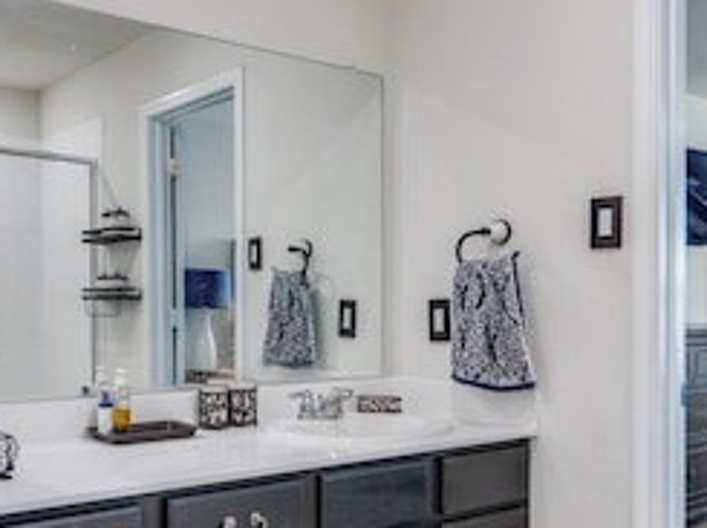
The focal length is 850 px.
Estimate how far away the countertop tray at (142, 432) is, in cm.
221.1
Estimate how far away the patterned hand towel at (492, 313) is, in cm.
237.5
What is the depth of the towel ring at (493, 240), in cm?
245.1
